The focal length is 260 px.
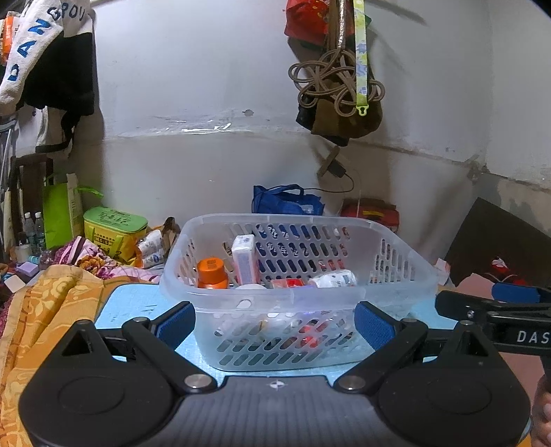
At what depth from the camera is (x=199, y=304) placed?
188 millimetres

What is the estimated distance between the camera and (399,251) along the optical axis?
1.014ft

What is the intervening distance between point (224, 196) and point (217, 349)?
81.9 cm

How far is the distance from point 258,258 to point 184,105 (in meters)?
0.796

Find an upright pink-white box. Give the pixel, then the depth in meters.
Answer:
(245, 263), 0.314 meters

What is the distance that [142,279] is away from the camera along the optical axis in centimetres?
78.2

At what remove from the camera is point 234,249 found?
0.313 m

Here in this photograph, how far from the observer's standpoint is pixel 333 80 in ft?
2.221

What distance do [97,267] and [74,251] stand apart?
10.8 centimetres

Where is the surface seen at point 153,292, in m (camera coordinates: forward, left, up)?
(0.369, 0.194, -0.106)

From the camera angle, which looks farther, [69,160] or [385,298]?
[69,160]

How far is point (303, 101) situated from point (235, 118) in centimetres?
29.5

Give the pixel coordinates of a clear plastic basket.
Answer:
(264, 299)

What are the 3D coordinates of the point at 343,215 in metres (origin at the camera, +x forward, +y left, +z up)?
(1.057, -0.280, 0.036)

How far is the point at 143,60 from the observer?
78.5cm

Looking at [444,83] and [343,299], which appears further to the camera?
[444,83]

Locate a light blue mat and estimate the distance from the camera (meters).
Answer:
(135, 301), 0.341 meters

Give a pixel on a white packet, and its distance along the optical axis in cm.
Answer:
[332, 278], 35.8 cm

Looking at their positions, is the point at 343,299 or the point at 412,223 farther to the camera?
the point at 412,223

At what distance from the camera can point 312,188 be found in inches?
40.21

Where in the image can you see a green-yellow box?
(114,231)

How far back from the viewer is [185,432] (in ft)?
0.122

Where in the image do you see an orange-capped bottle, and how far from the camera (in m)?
(212, 273), 0.291 m
